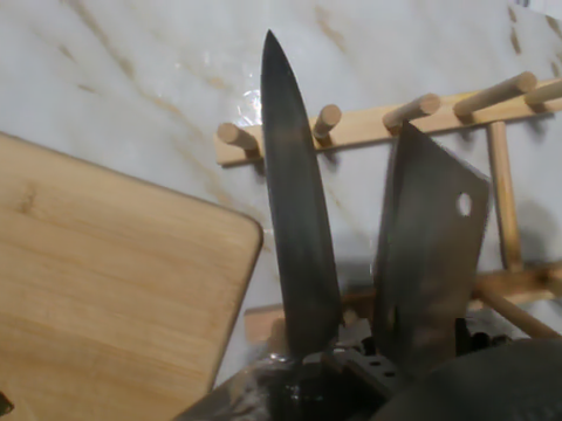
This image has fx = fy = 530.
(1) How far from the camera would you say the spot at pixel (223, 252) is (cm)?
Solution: 31.7 cm
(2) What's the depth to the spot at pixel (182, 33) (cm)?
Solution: 32.6 cm
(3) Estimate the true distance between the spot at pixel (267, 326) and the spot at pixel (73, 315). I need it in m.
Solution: 0.113 m
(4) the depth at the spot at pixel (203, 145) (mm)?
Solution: 331 mm
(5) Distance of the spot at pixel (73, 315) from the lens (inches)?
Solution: 12.7 in
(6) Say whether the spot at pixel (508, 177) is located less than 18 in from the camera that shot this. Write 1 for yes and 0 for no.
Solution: 1
